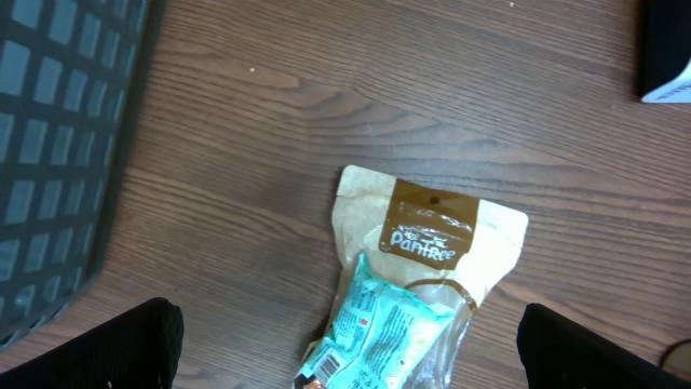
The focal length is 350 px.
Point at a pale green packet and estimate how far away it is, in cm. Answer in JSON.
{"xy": [378, 340], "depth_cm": 26.9}
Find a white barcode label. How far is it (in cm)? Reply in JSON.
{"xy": [327, 365], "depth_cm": 28.4}
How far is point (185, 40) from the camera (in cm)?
32.0
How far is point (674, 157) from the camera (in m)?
0.312
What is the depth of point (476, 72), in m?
0.314
